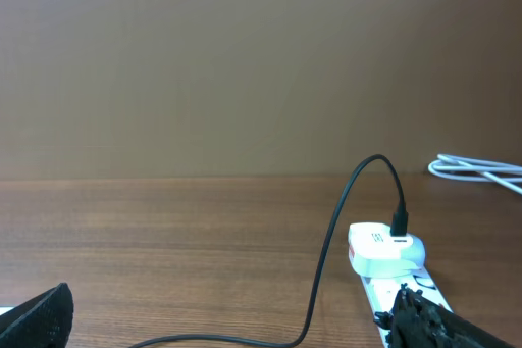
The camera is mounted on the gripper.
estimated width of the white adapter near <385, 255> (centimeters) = 7.0
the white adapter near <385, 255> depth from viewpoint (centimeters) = 31.7
